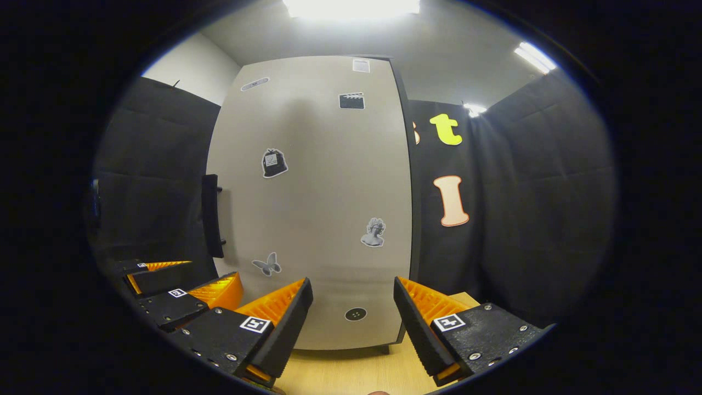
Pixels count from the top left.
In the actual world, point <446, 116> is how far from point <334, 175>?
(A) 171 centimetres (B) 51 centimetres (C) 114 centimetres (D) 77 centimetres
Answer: C
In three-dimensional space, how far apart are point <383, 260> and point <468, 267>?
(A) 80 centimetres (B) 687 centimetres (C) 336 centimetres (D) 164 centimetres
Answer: A
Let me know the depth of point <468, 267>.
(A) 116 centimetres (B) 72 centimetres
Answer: B
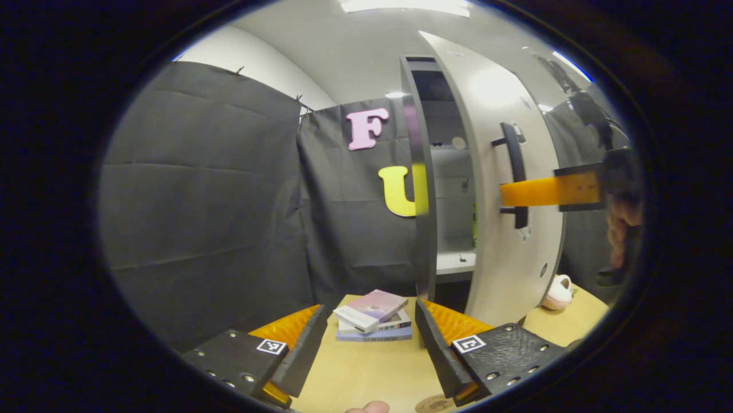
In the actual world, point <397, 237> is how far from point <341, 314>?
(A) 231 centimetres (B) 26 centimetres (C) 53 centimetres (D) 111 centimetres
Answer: C
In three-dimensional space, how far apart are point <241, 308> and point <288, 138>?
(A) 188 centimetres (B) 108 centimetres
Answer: B
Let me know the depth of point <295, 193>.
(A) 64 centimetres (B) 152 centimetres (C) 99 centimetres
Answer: C
